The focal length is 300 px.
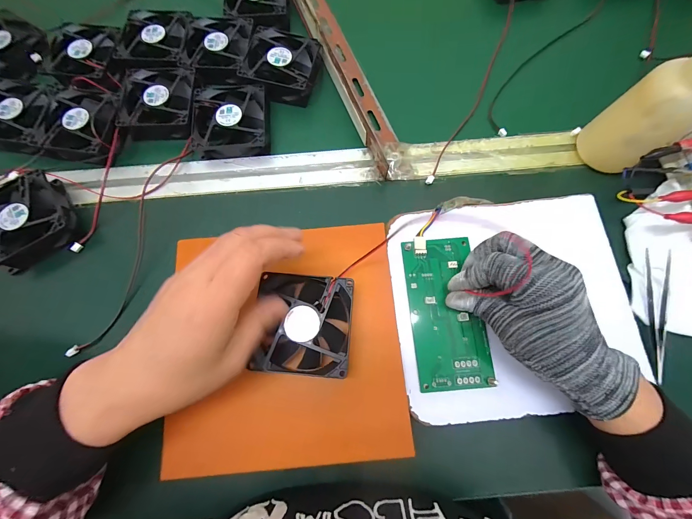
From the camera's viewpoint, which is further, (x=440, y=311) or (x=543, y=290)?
(x=440, y=311)

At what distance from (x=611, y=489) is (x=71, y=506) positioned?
384mm

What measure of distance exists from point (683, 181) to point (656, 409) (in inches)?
9.36

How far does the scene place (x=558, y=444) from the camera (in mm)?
282

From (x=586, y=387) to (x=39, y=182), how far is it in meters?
0.52

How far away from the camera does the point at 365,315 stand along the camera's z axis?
0.27 meters

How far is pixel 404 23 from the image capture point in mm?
481

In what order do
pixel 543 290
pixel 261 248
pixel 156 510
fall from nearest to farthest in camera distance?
pixel 261 248
pixel 543 290
pixel 156 510

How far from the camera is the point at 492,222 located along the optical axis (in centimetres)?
30.1

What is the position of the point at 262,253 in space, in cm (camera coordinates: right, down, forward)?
(-5.1, -0.3, 18.4)

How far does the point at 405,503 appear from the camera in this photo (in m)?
0.21

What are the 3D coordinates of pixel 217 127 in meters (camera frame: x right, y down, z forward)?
(-0.143, -0.147, 0.337)

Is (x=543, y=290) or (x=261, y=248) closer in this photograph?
(x=261, y=248)

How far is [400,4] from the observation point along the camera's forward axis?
1.526 ft

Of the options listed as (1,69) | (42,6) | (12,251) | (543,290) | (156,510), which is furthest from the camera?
(42,6)

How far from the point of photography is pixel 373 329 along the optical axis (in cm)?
27.1

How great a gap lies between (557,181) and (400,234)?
191 mm

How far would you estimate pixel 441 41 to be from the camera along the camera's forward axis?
1.627ft

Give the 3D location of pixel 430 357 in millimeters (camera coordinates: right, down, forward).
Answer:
(74, 86, 266)

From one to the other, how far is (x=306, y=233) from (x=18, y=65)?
429 millimetres

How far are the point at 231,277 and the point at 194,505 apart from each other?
0.24 m

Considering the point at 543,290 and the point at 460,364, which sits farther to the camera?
the point at 460,364

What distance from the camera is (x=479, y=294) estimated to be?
251 mm
